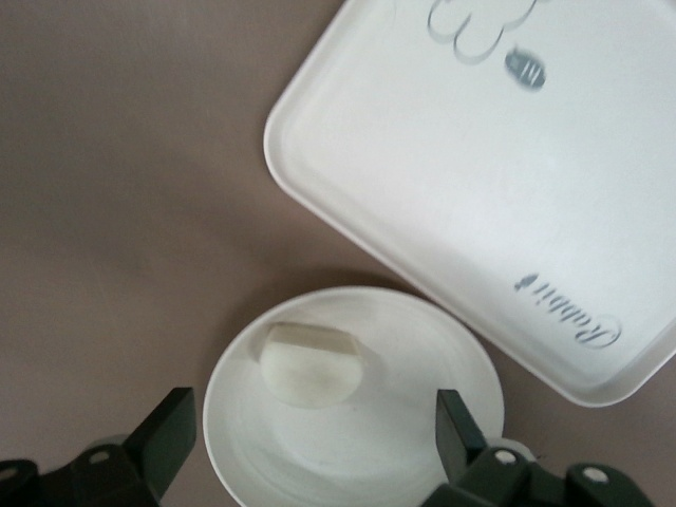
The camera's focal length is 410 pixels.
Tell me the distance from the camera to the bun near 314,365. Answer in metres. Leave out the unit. 0.265
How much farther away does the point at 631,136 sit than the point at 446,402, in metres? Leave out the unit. 0.106
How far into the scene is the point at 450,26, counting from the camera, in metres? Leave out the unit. 0.227
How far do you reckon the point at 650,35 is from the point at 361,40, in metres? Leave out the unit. 0.161
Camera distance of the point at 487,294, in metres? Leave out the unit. 0.269
